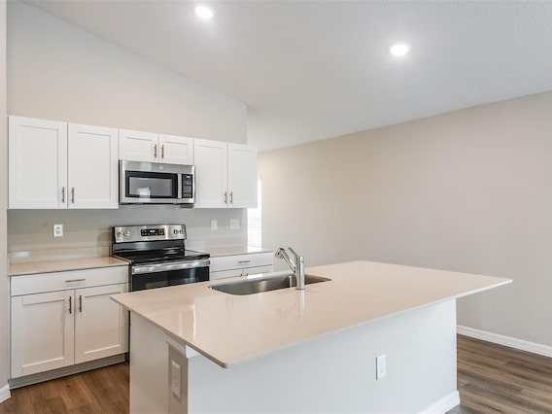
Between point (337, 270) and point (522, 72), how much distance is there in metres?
2.22

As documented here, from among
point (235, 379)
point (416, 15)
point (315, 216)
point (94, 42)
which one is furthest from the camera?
point (315, 216)

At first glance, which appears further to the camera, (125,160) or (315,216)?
(315,216)

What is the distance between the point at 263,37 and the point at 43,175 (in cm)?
208

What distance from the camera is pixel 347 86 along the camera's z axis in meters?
3.80

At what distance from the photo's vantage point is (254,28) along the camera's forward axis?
9.99 ft

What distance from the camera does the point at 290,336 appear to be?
136cm

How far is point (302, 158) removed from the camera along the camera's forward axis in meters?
6.09

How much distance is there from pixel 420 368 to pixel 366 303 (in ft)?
2.66

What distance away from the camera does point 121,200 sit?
11.2 feet

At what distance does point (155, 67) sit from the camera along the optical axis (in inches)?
155

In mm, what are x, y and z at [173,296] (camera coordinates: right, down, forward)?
(-524, 460, 1963)

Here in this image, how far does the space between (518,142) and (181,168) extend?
125 inches

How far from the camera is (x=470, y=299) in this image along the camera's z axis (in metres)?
3.87

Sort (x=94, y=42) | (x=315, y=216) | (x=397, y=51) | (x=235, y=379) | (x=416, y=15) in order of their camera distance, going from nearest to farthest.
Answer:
(x=235, y=379) < (x=416, y=15) < (x=397, y=51) < (x=94, y=42) < (x=315, y=216)

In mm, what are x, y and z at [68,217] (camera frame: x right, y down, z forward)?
(-1870, 92, 3467)

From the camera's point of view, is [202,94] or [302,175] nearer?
[202,94]

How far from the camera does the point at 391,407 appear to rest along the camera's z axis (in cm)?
213

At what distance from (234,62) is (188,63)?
52 cm

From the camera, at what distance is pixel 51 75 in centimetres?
339

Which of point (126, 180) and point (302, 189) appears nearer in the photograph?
point (126, 180)

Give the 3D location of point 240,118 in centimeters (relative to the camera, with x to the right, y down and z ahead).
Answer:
(-42, -106, 457)

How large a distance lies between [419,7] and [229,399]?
2526mm
